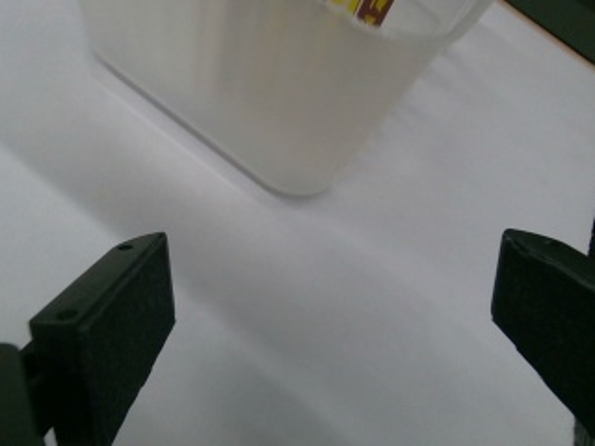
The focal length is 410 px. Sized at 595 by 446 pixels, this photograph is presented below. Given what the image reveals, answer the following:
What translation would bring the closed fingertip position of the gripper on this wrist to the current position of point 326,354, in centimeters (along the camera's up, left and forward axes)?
(-4.3, -0.2, 4.0)

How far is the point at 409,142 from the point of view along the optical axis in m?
0.228

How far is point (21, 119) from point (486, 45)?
12.50 inches

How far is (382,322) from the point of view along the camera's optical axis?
0.167m

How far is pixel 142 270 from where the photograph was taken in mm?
79

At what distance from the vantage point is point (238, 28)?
0.400 feet

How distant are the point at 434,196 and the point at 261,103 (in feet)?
0.381

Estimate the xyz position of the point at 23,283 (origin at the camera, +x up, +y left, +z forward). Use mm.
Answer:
(-20, 88, 130)

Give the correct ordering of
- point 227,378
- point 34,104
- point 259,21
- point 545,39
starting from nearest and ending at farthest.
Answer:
1. point 259,21
2. point 227,378
3. point 34,104
4. point 545,39

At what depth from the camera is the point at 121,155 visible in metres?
0.164

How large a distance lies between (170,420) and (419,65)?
0.128m

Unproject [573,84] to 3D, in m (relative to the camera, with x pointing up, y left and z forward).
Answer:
(0.114, -0.228, 0.330)

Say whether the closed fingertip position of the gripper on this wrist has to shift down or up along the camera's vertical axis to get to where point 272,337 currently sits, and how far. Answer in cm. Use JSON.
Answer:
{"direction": "down", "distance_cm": 3.6}

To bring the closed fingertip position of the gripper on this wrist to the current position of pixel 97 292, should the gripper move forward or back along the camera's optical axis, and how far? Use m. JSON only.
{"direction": "back", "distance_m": 0.044}

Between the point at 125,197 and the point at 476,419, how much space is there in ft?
0.536

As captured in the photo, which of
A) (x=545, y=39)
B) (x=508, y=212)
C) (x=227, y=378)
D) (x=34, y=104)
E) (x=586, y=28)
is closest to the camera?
(x=227, y=378)

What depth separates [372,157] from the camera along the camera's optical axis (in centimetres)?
21.2

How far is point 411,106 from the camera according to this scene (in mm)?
245

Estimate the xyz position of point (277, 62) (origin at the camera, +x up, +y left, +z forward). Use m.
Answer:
(0.049, 0.006, 0.122)

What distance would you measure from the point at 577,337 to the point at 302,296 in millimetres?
102

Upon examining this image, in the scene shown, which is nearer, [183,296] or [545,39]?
[183,296]

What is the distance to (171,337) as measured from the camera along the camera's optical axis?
0.450 ft

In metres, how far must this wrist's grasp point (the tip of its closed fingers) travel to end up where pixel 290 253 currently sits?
0.058

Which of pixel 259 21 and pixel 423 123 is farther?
pixel 423 123

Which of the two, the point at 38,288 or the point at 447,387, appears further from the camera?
the point at 447,387

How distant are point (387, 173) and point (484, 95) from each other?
12.5 centimetres

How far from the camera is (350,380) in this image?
151mm
